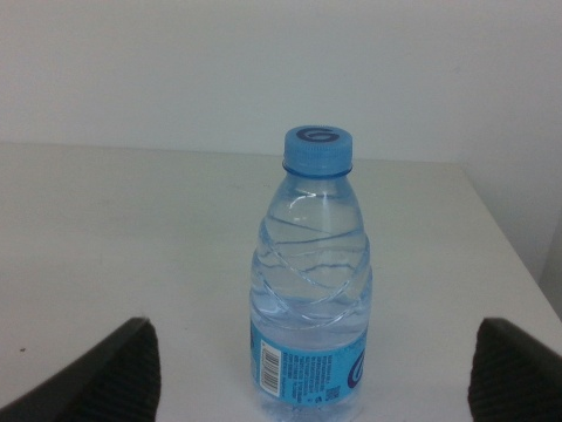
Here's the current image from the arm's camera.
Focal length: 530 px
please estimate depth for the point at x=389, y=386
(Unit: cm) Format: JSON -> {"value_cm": 31.6}
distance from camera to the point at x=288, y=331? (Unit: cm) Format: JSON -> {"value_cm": 25.7}
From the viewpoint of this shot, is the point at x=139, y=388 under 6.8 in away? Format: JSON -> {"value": true}
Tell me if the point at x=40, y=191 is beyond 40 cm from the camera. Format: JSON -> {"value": true}
